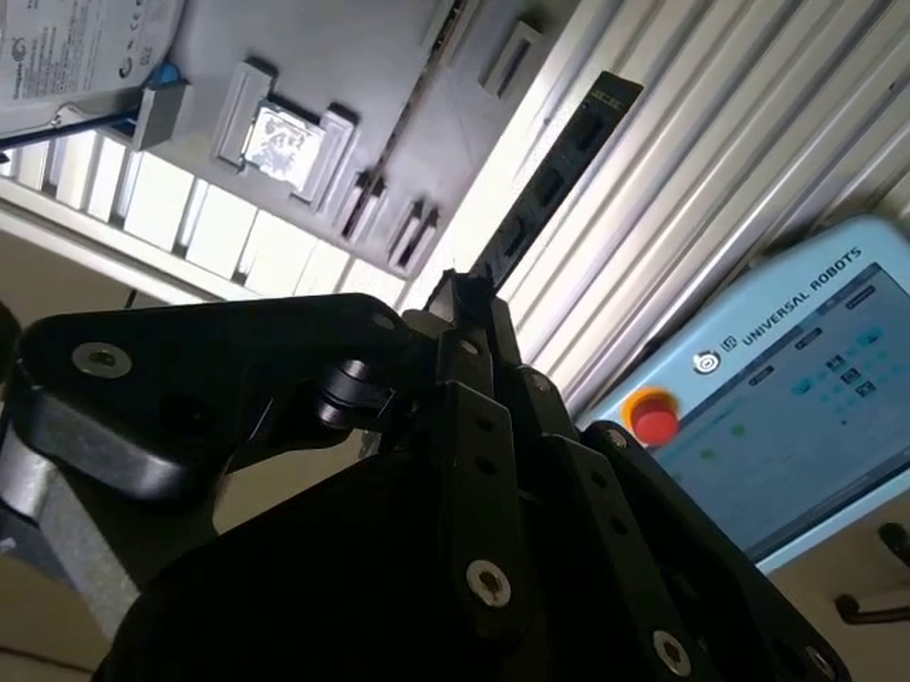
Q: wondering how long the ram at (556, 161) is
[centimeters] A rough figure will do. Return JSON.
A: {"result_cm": 6}
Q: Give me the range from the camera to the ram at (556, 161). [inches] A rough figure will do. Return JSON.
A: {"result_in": 6}
